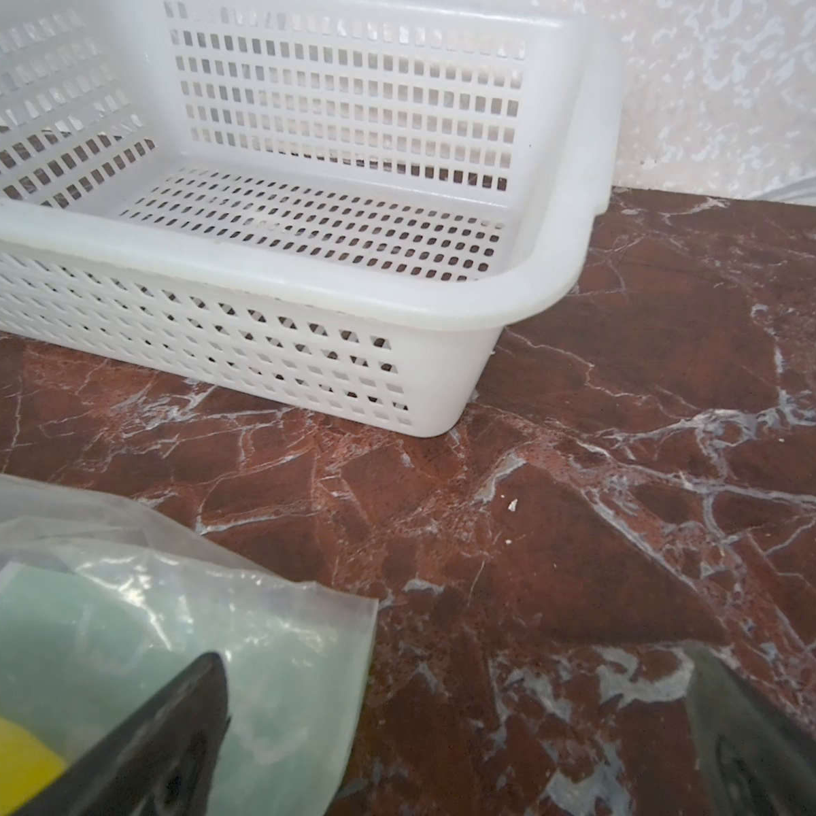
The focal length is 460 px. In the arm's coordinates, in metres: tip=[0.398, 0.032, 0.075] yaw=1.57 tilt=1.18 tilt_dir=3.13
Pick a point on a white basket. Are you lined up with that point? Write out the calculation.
White basket: at (317, 182)
Spot straight below the gripper: (453, 732)
Error right in the picture ≈ -0.104 m
Error up in the picture ≈ 0.320 m
Picture right, in the arm's axes = (cos(yaw), sin(yaw)) = (cos(1.57), sin(1.57)) = (0.001, 1.000)
Picture up, in the arm's axes = (-sin(yaw), cos(yaw)) = (-1.000, 0.001)
Move = error right * picture right + error up * picture up = -0.104 * (0.001, 1.000) + 0.320 * (-1.000, 0.001) = (-0.320, -0.104) m
New position = tip + move = (0.398, 0.032) + (-0.320, -0.104) = (0.078, -0.072) m
Length of the move = sqrt((-0.320)^2 + (-0.104)^2) = 0.336 m
Lined up (within 0.02 m)? 0.336 >= 0.02, so no
